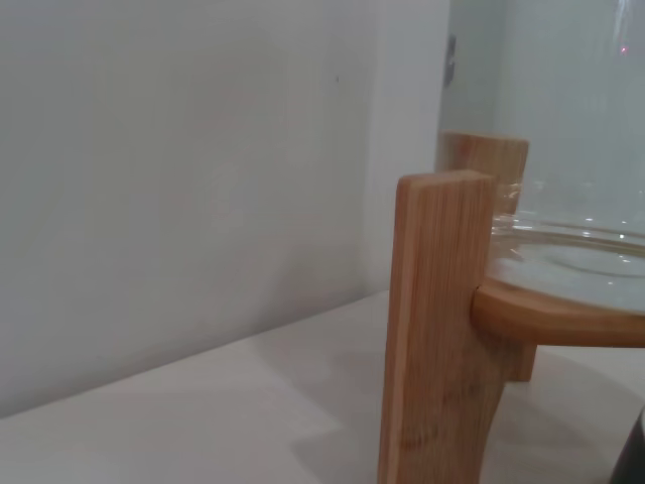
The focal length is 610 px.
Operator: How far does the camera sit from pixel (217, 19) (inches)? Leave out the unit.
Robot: 13.2
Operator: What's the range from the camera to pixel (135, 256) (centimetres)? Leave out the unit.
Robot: 34.6
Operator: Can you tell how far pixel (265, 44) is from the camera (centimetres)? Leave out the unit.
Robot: 36.1
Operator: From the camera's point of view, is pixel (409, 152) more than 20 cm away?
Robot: Yes
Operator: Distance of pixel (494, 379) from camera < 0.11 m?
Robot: No
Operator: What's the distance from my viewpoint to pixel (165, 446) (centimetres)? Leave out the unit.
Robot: 29.5
